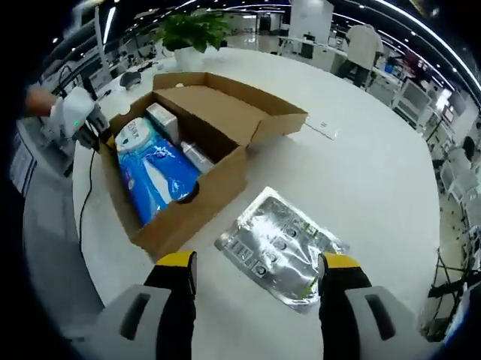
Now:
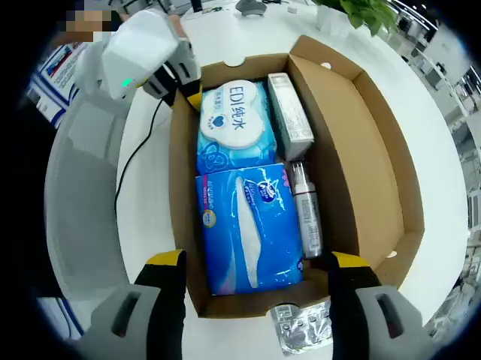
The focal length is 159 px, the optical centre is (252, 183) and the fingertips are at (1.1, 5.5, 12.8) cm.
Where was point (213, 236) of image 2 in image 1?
[136, 191]
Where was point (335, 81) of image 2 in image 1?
[189, 89]
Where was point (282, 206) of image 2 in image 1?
[172, 156]
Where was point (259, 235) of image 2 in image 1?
[163, 175]
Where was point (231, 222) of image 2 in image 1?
[144, 177]
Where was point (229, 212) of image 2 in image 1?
[142, 173]
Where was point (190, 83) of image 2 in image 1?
[105, 131]
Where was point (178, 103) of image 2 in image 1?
[102, 148]
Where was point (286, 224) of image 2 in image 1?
[179, 163]
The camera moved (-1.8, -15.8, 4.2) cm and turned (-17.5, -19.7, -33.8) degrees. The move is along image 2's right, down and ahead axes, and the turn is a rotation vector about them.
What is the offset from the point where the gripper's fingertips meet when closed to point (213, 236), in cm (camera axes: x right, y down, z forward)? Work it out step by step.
Match in image 1: (136, 191)
Lens distortion: too large to triangulate
Depth by eye ≈ 14.3 cm
Right of the camera ≈ -3.7 cm
Down from the camera ≈ 5.1 cm
From the fingertips = (right, down, depth) − fingertips = (-3.7, 5.1, 14.3) − (1.1, 5.5, 12.8) = (-4.8, -0.4, 1.5) cm
Between the fingers? no
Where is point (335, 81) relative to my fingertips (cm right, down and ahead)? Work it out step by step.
Match in image 1: (189, 89)
Lens distortion: too large to triangulate
Depth by eye ≈ 17.6 cm
Right of the camera ≈ 12.3 cm
Down from the camera ≈ -15.2 cm
From the fingertips = (right, down, depth) − fingertips = (12.3, -15.2, 17.6) − (1.1, 5.5, 12.8) = (11.2, -20.7, 4.8) cm
Between the fingers? no
